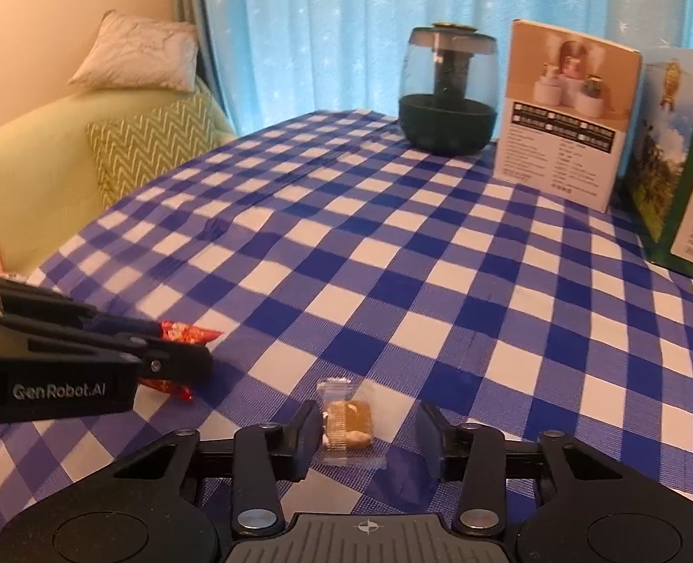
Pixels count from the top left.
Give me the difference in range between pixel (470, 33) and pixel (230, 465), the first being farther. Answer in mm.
276 mm
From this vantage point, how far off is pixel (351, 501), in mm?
135 mm
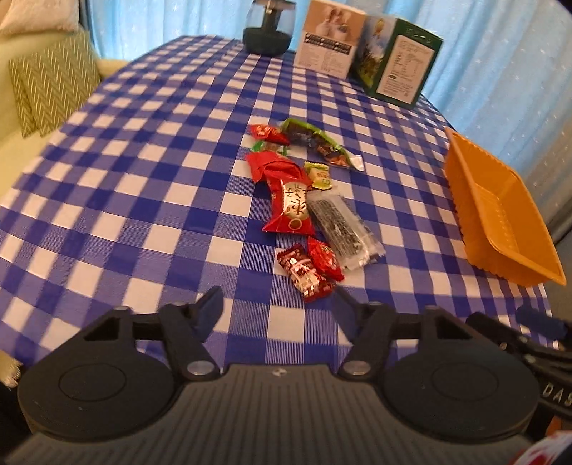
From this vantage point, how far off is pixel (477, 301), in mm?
236 mm
